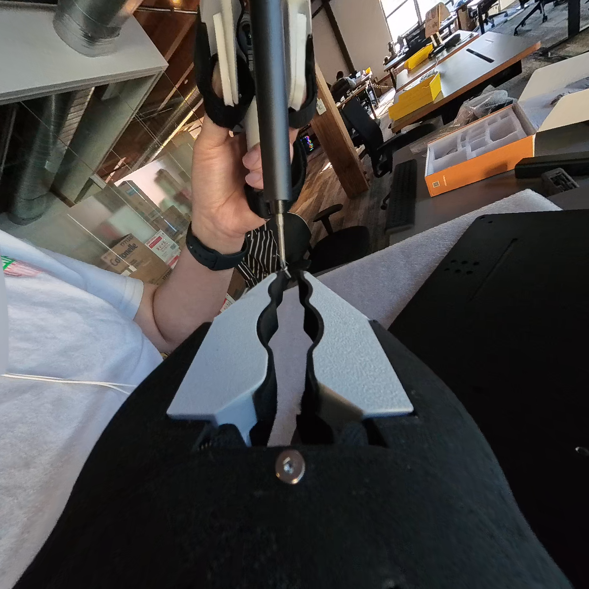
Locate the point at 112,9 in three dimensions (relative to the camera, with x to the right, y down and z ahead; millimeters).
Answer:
(-1433, -2241, 1942)

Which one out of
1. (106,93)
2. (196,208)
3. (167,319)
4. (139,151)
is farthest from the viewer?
(139,151)

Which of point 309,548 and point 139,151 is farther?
point 139,151

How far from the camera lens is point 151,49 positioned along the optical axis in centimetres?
281.0

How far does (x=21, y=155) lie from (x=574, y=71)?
478.0cm

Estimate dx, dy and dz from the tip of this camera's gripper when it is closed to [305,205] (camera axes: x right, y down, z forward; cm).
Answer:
(19.2, -154.3, 417.6)

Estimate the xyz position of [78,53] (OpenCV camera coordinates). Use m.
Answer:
(-1.902, -2.115, 2.172)

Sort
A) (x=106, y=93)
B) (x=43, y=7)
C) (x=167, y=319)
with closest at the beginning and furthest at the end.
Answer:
(x=167, y=319) < (x=43, y=7) < (x=106, y=93)

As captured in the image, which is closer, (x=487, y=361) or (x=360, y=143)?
(x=487, y=361)

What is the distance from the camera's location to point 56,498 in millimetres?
157

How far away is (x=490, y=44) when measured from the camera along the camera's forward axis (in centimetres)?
175.3

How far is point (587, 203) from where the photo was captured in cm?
17.6

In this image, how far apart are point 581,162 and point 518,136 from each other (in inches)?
9.13

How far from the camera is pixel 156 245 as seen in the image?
94.84 inches

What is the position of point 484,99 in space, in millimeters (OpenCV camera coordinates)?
(892, -915, 1161)

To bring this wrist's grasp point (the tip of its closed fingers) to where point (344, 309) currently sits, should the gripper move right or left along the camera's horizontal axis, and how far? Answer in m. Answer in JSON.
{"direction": "right", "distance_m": 0.022}

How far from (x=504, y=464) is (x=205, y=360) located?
0.130m

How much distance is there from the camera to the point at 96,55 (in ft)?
7.502

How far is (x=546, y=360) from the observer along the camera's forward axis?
0.122 metres

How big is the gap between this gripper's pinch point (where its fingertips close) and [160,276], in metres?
2.559

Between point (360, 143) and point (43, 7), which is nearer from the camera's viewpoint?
point (43, 7)

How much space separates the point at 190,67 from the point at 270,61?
591.0 cm

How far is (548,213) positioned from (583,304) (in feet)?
0.297

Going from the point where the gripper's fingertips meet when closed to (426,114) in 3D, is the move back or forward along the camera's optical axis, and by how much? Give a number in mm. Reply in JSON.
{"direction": "forward", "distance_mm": 1431}

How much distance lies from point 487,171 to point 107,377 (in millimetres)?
1111

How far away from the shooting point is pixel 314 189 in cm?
466.6

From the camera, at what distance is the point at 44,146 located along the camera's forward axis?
2.928 m
